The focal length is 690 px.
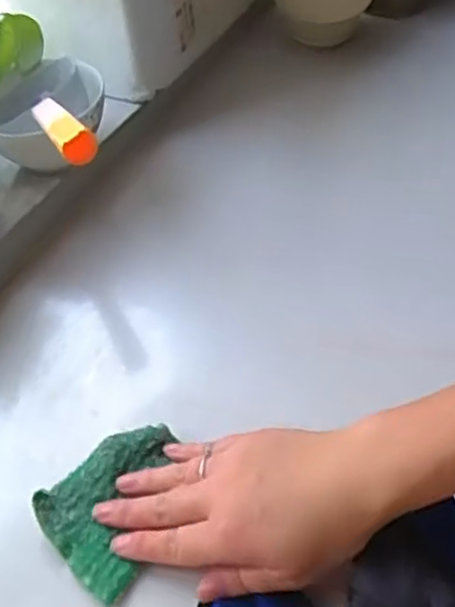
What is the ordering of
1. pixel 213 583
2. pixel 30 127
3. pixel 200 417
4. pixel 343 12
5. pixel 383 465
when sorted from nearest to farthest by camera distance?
pixel 383 465, pixel 213 583, pixel 30 127, pixel 343 12, pixel 200 417

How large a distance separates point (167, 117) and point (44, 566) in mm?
510

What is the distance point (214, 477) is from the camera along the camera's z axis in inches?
15.40

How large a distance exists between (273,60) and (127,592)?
568 mm

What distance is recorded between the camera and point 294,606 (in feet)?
1.265

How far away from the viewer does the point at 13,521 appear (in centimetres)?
43.4

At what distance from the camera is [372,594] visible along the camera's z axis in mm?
348

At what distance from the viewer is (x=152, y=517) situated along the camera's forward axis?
407 mm

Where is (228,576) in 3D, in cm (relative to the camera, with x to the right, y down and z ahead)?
(0.0, 14.6, 38.2)

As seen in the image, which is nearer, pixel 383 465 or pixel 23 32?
pixel 383 465

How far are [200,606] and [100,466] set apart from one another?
10.4 cm

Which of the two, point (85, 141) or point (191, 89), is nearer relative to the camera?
point (85, 141)

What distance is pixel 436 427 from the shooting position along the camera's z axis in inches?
13.45

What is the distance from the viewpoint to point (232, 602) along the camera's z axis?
38.9cm

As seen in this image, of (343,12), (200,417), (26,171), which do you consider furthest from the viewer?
(200,417)

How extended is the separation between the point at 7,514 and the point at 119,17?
39.7 cm

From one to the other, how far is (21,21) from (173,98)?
22.0cm

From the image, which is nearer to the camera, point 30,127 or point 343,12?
point 30,127

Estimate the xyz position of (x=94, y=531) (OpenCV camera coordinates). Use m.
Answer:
(-0.080, 0.135, 0.419)

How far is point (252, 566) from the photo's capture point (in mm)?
374

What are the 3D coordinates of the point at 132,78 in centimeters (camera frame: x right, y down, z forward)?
(-8.8, -20.8, 61.6)

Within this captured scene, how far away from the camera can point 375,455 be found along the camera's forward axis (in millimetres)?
349

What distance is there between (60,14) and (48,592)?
465 millimetres
